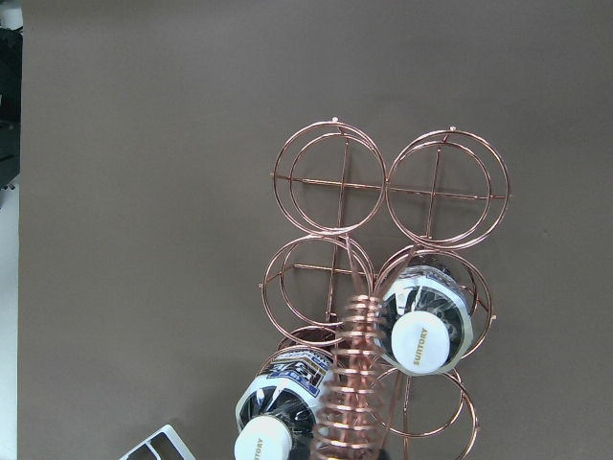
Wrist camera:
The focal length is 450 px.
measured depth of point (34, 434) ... 516 millimetres
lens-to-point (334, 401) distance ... 284 millimetres
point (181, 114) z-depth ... 465 millimetres
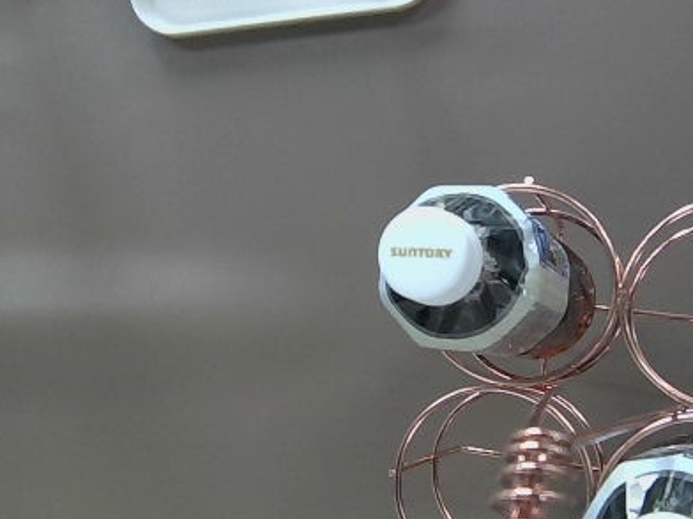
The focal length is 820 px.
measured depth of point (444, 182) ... 523 millimetres
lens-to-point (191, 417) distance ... 561 millimetres
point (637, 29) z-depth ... 495 millimetres
